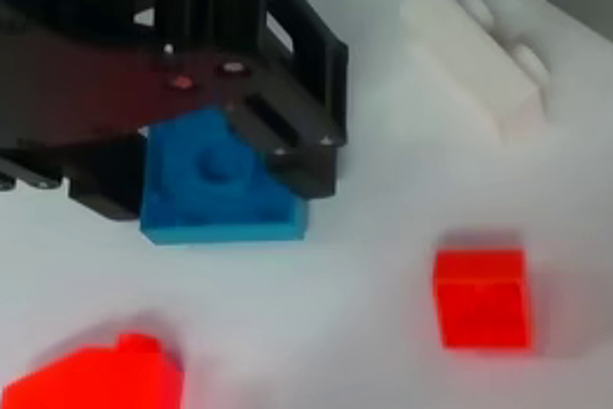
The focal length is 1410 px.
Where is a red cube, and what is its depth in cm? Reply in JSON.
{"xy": [483, 297], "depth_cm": 25.5}
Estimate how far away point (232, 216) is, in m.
0.279
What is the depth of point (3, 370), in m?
0.295
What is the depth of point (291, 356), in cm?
27.5
